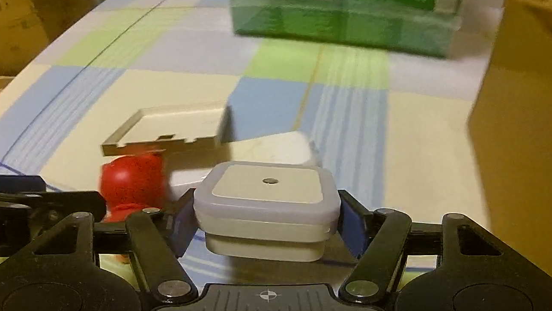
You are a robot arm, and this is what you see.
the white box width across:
2 in
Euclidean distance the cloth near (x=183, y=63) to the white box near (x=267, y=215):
11 in
